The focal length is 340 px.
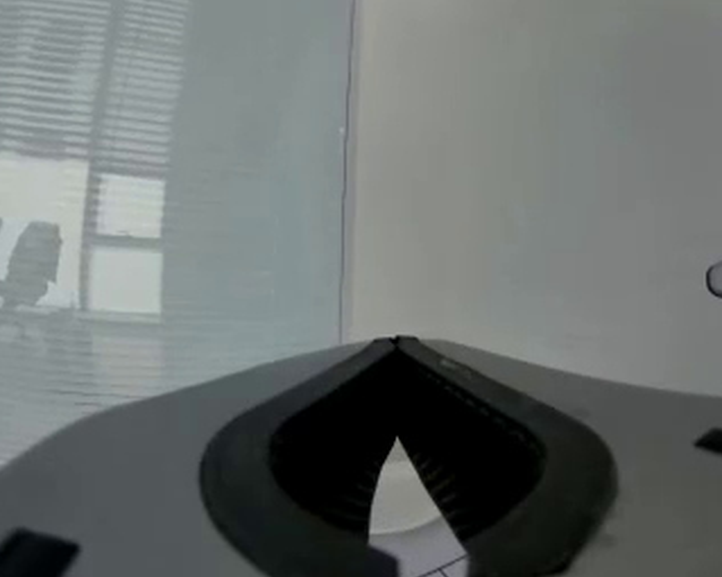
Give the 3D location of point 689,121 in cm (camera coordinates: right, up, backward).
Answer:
(50.0, 21.3, -34.1)

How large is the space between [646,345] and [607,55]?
1.683ft

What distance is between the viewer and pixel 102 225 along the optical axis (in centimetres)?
59.3

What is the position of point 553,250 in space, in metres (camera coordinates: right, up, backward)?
(0.374, 0.058, -0.614)

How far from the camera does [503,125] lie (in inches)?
26.63

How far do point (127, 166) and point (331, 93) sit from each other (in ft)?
1.589

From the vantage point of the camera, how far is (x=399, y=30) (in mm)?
752

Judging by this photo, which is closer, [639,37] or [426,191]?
[639,37]

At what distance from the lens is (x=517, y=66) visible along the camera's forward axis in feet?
1.987

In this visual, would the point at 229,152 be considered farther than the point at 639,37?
Yes

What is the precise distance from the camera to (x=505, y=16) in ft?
1.967

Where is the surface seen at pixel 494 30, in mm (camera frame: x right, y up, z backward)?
(334, 619, -637)

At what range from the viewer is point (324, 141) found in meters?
0.739

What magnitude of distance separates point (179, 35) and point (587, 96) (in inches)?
34.17

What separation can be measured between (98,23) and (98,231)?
0.450 metres

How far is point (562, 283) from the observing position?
606 millimetres

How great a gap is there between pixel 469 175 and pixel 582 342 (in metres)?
0.469

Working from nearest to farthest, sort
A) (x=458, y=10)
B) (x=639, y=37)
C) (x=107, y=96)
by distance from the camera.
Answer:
(x=639, y=37) < (x=107, y=96) < (x=458, y=10)

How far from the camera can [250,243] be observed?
717mm

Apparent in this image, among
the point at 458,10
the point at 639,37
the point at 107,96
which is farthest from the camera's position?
the point at 458,10

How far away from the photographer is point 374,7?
2.339 ft

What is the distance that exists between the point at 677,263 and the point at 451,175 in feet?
1.921

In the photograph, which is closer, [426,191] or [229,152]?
[229,152]
